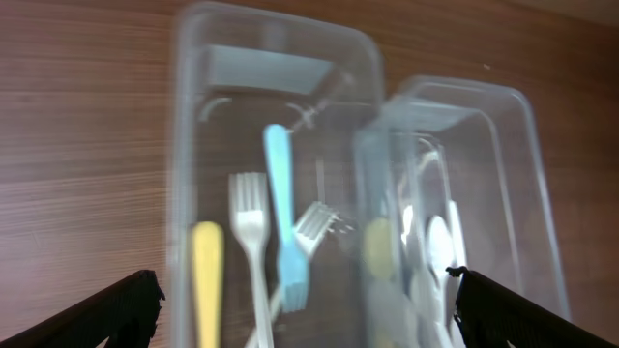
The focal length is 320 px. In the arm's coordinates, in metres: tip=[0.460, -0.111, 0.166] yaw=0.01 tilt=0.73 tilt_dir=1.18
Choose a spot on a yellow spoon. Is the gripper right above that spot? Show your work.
Yellow spoon: at (207, 246)
Spot straight below the gripper: (237, 257)
Offset right in the image ≈ -0.024 m
Offset up in the image ≈ 0.008 m
Image right, in the arm's axes = (cos(yaw), sin(yaw)) = (cos(0.01), sin(0.01)) = (1.000, 0.010)
Image up, in the arm's axes = (-sin(yaw), cos(yaw)) = (-0.010, 1.000)
Move = offset right × image right + offset up × image up = -0.024 × (1.000, 0.010) + 0.008 × (-0.010, 1.000) = (-0.024, 0.008) m
Target = tip + move = (0.460, -0.111) + (-0.024, 0.008) = (0.436, -0.103) m
Distance to move = √((-0.024)² + 0.008²) = 0.025 m
Lined up (within 0.02 m)? 0.025 ≥ 0.02, so no
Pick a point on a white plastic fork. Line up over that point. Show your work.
White plastic fork: at (312, 225)
Spot straight below the gripper: (237, 257)
Offset right in the image ≈ 0.066 m
Offset up in the image ≈ 0.027 m
Image right, in the arm's axes = (cos(yaw), sin(yaw)) = (cos(0.01), sin(0.01)) = (1.000, 0.010)
Image up, in the arm's axes = (-sin(yaw), cos(yaw)) = (-0.010, 1.000)
Move = offset right × image right + offset up × image up = 0.066 × (1.000, 0.010) + 0.027 × (-0.010, 1.000) = (0.066, 0.028) m
Target = tip + move = (0.460, -0.111) + (0.066, 0.028) = (0.526, -0.083) m
Distance to move = √(0.066² + 0.028²) = 0.072 m
Lined up before the move (within 0.02 m)? 0.072 ≥ 0.02, so no
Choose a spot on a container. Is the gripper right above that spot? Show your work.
Container: at (276, 68)
Spot straight below the gripper: (237, 257)
Offset right in the image ≈ 0.016 m
Offset up in the image ≈ 0.148 m
Image right, in the arm's axes = (cos(yaw), sin(yaw)) = (cos(0.01), sin(0.01)) = (1.000, 0.010)
Image up, in the arm's axes = (-sin(yaw), cos(yaw)) = (-0.010, 1.000)
Move = offset right × image right + offset up × image up = 0.016 × (1.000, 0.010) + 0.148 × (-0.010, 1.000) = (0.015, 0.148) m
Target = tip + move = (0.460, -0.111) + (0.015, 0.148) = (0.475, 0.037) m
Distance to move = √(0.015² + 0.148²) = 0.149 m
Lined up (within 0.02 m)? 0.149 ≥ 0.02, so no
